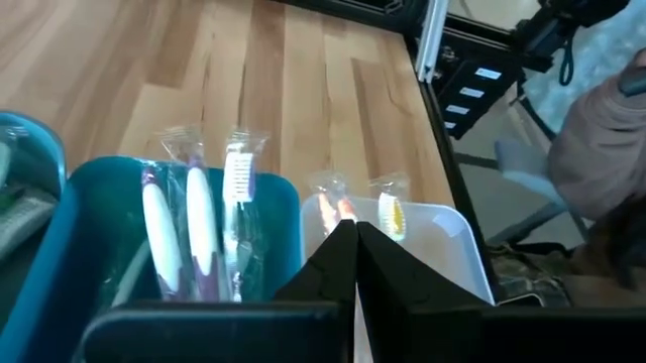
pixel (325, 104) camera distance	37 centimeters
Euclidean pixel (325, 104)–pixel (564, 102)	212 centimeters
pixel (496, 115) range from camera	206 centimeters
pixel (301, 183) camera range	30 centimeters
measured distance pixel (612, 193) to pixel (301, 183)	52 centimeters
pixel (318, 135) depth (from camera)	34 centimeters
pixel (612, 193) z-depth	51 centimeters
